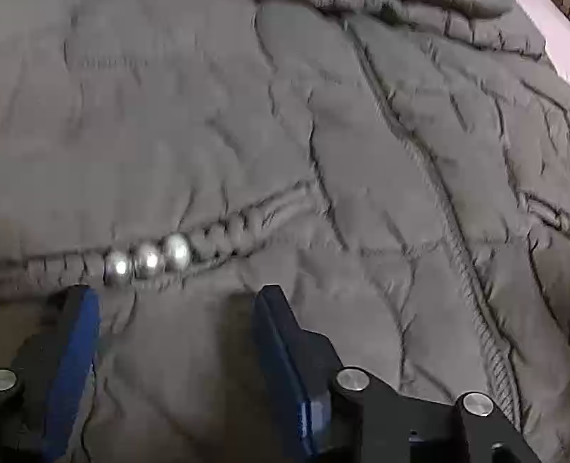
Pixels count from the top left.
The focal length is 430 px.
As the crow flies, the large grey quilted hooded coat at column 217, row 109 to the spot at column 2, row 83 is 8.8 centimeters.
Of the pair the spot at column 414, row 5 and the large grey quilted hooded coat at column 217, row 109, the one farther out is the spot at column 414, row 5.
Between the spot at column 134, row 359 and the spot at column 414, row 264, the one lying at greater depth is the spot at column 414, row 264.
A straight line from the spot at column 414, row 264 to the spot at column 134, row 359 would be 9.9 centimeters long.
The depth of the spot at column 87, row 307 is 10.2 centimeters.
Relative to the camera, the spot at column 369, row 184 sits at a depth of 16.7 centimeters.
